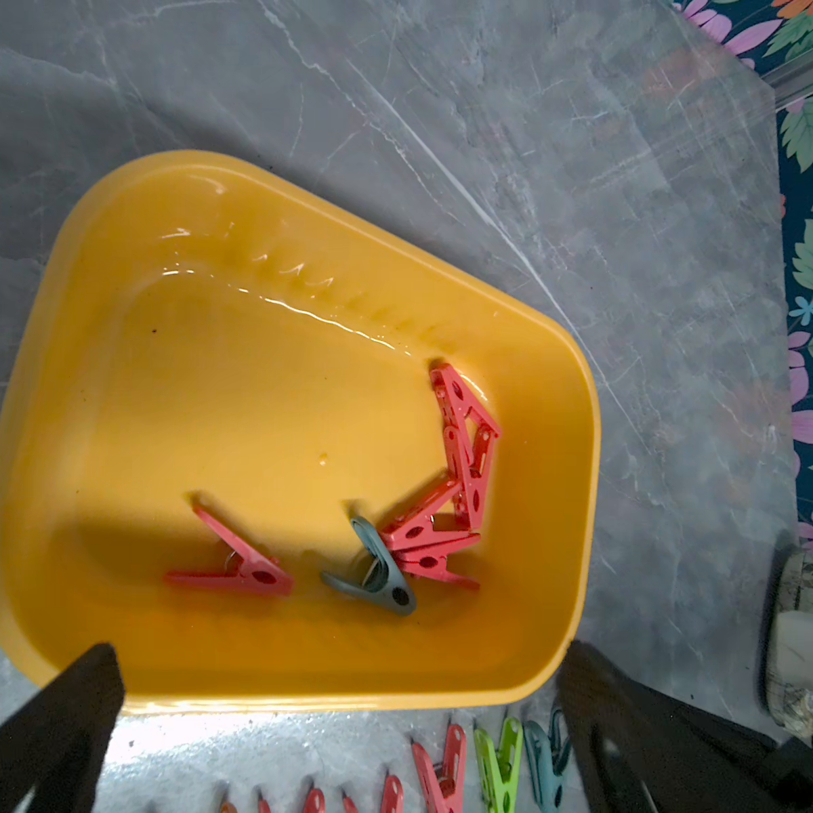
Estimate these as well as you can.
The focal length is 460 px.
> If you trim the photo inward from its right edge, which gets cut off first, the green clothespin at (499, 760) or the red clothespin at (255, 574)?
the green clothespin
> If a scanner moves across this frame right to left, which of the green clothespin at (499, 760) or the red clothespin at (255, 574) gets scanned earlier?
the green clothespin
